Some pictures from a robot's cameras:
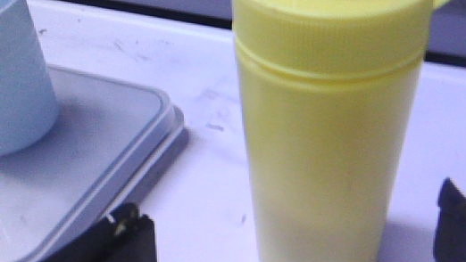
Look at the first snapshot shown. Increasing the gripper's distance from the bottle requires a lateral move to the left.
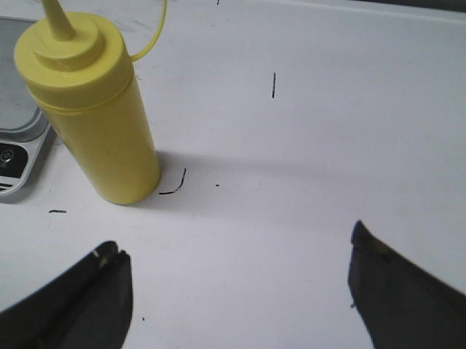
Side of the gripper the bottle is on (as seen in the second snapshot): left
